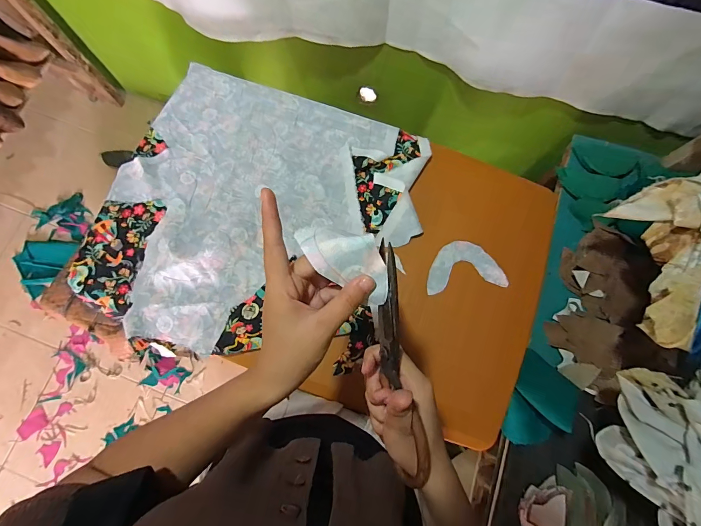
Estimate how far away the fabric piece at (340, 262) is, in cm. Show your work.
Opposite edges: (294, 233), (387, 292)
Physical size ≈ 8.5 cm
Size in pixels = √((387 - 294)² + (292 - 233)²) = 110 px
Focal length ≈ 340 px
Distance from the camera = focal length × physical size / size in pixels = 340 × 8.5 / 110 = 26.3 cm
